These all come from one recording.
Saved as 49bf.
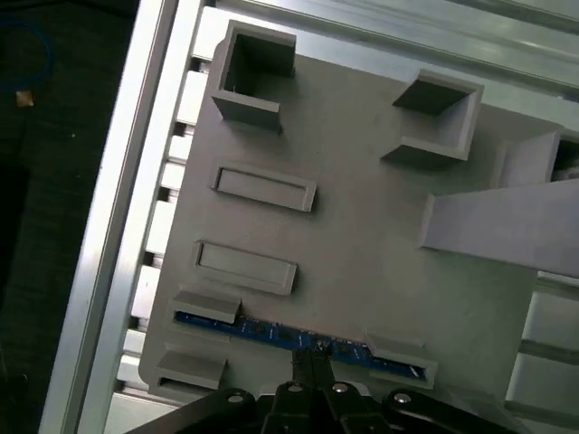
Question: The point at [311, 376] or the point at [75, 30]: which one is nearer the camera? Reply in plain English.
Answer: Should be the point at [311, 376].

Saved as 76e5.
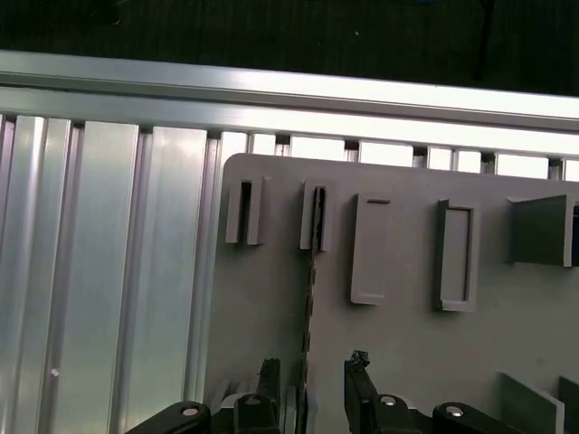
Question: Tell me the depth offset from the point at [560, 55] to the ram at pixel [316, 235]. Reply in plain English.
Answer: -87.1 centimetres.

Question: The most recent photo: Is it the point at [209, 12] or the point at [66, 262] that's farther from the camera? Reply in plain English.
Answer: The farther one is the point at [209, 12].

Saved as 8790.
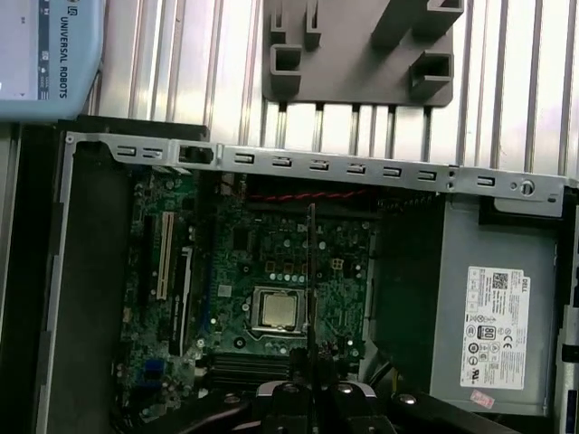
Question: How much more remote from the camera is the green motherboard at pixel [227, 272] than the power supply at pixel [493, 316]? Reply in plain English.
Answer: Looks like 13.3 centimetres.

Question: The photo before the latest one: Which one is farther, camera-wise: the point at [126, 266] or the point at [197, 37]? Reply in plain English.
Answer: I'd go with the point at [197, 37].

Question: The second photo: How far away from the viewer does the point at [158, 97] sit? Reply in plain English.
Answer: The camera is 20.7 centimetres from the point at [158, 97].

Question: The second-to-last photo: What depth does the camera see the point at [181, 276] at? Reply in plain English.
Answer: I'd estimate 20.1 centimetres.

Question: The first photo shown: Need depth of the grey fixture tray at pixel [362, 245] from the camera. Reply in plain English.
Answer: 20.9 centimetres or so.

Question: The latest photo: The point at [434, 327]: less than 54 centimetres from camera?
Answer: yes

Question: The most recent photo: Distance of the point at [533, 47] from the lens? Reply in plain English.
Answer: Roughly 39.7 centimetres.

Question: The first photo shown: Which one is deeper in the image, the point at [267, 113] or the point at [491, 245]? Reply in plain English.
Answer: It would be the point at [267, 113].

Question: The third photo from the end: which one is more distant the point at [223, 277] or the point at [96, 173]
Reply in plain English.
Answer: The point at [96, 173] lies farther out.

